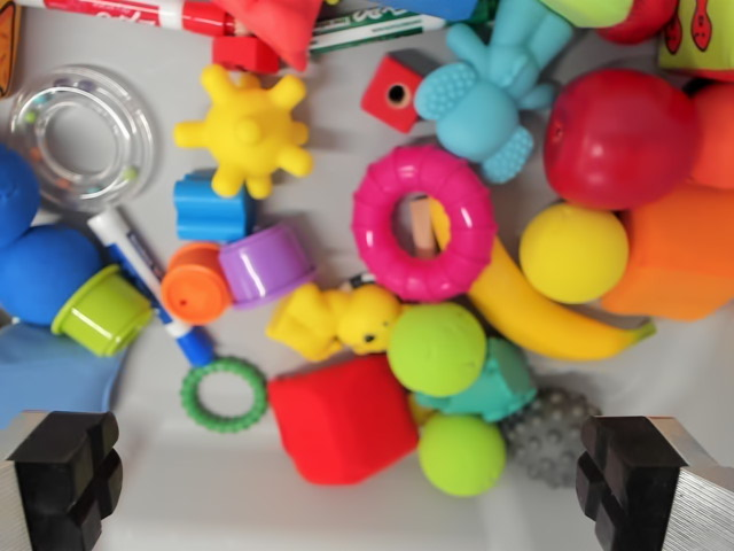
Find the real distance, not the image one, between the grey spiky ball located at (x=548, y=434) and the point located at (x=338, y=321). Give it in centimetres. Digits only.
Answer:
15.8
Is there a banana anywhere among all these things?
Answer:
Yes, a yellow one.
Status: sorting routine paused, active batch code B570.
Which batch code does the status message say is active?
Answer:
B570
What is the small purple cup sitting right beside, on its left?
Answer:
A small orange cup.
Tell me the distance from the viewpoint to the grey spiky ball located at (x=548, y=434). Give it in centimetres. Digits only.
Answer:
37.3
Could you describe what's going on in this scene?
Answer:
A colourful jumble of toys, balls, rings, cups and markers is spread over a pale surface, seen from above. Two dark gripper fingers with metallic sides reach in from the lower left and lower right corners, and neither is holding anything.
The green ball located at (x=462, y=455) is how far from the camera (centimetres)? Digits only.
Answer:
38.6
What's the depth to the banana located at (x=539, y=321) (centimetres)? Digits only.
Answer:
36.3
